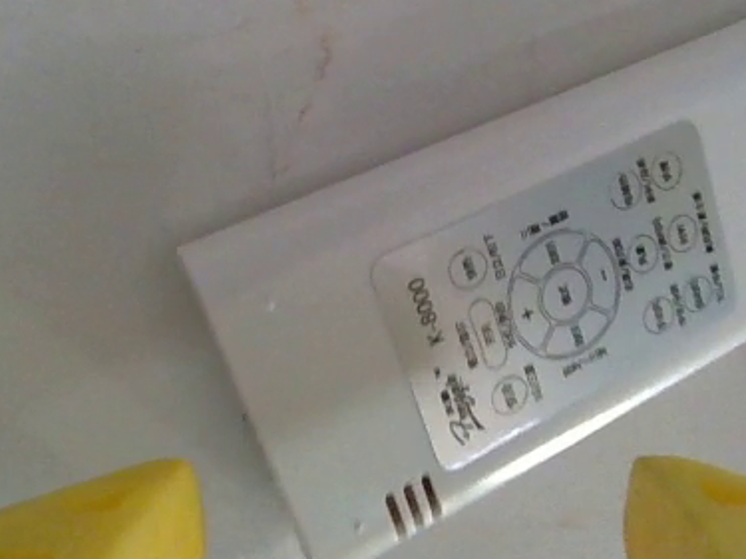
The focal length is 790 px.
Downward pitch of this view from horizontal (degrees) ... 67 deg
